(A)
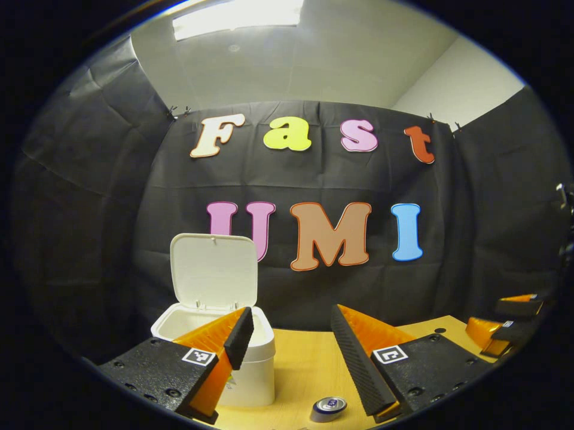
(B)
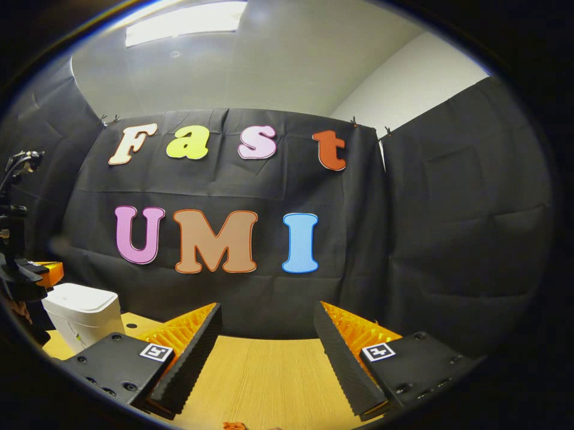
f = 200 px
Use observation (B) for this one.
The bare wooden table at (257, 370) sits 0.410m from the camera.
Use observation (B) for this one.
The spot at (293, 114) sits 1.060m from the camera.
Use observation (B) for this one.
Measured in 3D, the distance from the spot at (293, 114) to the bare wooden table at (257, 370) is 1.393m.
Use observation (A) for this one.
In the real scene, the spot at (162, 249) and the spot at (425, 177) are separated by 1.290m, point to point.
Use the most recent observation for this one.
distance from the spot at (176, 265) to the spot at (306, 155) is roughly 0.831m
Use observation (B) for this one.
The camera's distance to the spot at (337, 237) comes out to 0.827m.
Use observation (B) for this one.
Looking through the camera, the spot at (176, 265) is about 0.710m away.
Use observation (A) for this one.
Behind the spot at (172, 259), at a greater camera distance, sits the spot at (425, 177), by 0.350m.
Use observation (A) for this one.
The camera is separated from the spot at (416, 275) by 0.636m.
